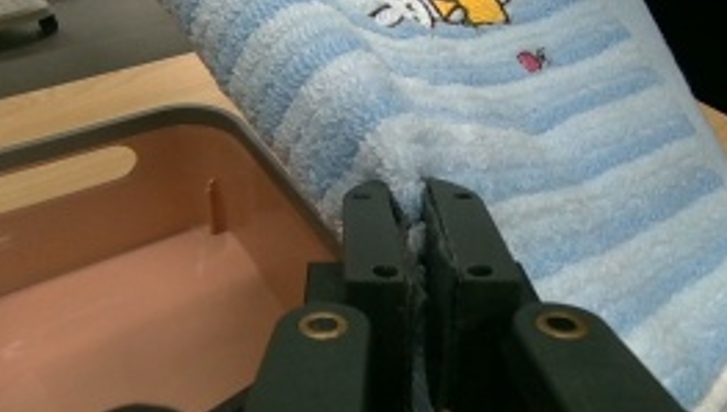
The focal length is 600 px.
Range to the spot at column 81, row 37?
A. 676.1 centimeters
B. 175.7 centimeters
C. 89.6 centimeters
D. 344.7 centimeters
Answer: B
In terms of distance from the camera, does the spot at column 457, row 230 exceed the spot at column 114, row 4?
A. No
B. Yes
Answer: A
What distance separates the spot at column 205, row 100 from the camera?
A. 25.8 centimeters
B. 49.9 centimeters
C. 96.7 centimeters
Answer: B
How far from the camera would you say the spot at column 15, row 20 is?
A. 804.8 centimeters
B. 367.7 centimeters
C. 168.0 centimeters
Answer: C
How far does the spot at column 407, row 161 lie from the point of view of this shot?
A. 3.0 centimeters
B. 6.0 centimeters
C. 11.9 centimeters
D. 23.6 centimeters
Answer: C
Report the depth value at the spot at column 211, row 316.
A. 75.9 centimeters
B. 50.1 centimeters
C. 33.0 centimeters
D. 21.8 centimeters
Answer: C
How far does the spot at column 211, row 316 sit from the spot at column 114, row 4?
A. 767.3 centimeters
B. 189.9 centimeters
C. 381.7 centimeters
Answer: B
